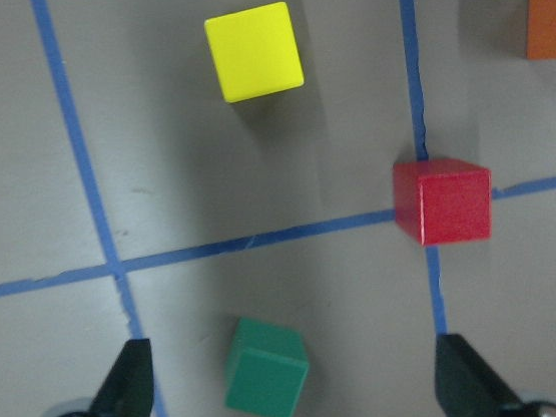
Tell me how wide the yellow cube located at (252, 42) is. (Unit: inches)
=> 1.9 in
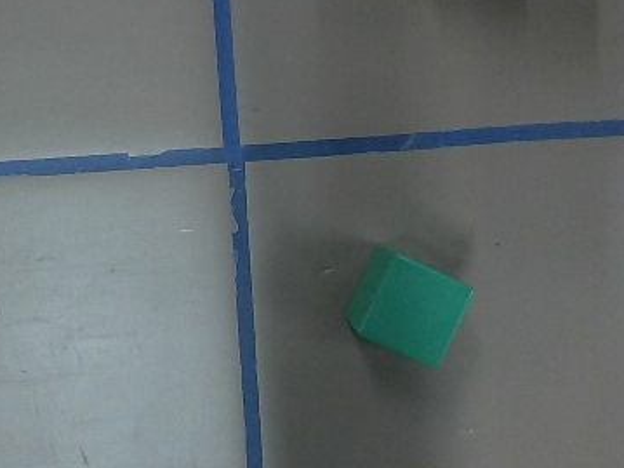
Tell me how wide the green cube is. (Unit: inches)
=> 2.3 in
